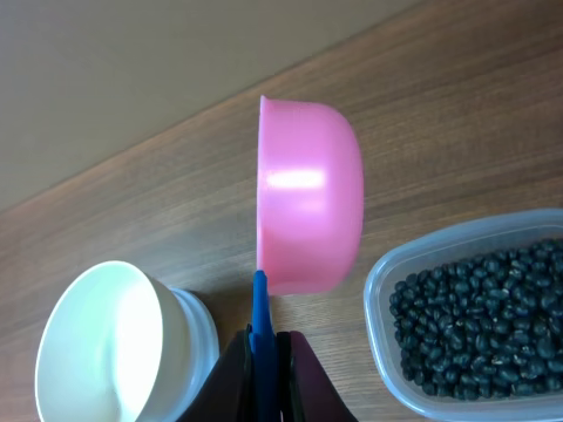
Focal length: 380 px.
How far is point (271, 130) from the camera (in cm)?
11.3
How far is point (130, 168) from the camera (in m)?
0.587
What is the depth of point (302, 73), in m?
0.481
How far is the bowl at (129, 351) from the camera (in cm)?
39.1
